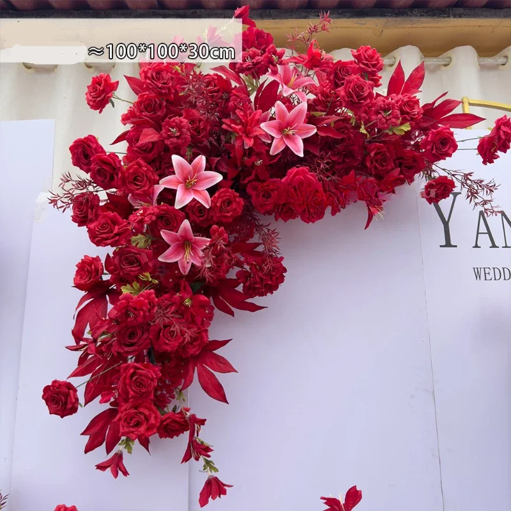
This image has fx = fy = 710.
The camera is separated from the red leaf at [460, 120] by 1.74m.
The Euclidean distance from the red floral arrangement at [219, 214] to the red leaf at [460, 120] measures 0.66m.
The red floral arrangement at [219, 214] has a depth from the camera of 1.57m.
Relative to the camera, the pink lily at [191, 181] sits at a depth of 1.59m.
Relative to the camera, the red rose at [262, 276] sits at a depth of 1.61m.
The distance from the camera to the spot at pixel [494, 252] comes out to 1.80m.
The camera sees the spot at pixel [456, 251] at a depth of 1.80m.
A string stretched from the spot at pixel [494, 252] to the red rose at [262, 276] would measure 0.62m.
